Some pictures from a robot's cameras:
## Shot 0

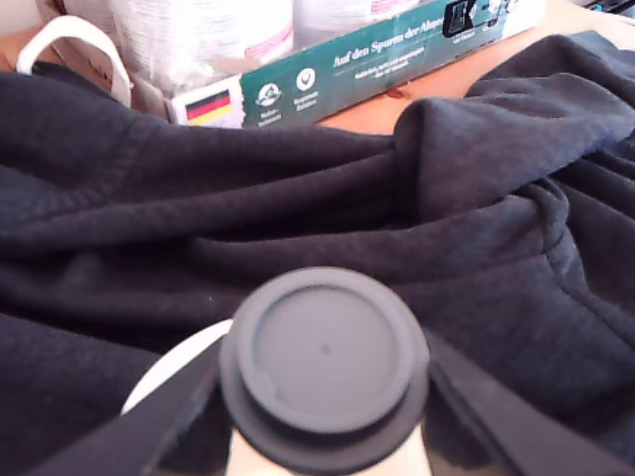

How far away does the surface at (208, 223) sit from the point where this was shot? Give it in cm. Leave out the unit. 30.2
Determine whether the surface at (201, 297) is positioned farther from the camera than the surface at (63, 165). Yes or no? No.
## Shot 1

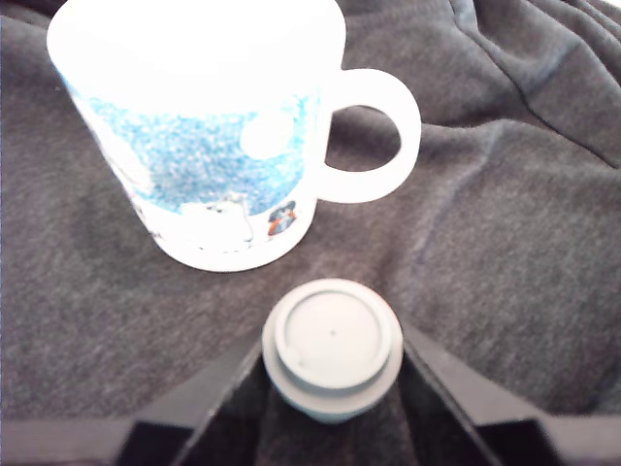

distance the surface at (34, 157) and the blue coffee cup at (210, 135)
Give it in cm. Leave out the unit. 12.9
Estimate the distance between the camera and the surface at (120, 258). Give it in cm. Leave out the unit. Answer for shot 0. 29.9
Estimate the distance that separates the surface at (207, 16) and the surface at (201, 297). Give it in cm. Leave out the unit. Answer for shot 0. 14.8
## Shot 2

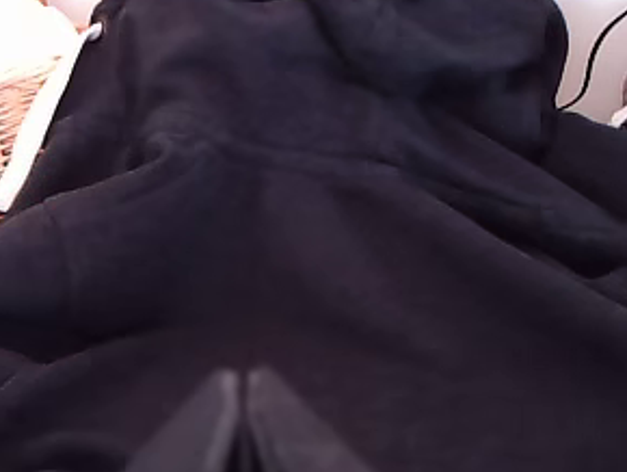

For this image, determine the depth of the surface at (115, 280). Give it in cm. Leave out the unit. 47.3
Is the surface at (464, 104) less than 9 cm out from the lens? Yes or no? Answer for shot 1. No.
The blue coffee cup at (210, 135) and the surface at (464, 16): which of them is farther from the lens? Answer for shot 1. surface at (464, 16)
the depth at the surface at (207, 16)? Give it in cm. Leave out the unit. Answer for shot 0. 32.8
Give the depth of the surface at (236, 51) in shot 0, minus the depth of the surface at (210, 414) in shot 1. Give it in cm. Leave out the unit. 26.5
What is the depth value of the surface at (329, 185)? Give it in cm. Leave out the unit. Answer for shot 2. 53.7
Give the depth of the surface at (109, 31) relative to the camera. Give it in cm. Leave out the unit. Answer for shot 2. 56.0
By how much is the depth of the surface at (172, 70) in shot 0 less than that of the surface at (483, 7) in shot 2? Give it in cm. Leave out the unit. 24.1
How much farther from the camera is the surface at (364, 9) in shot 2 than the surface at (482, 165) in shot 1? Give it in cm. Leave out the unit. 34.2
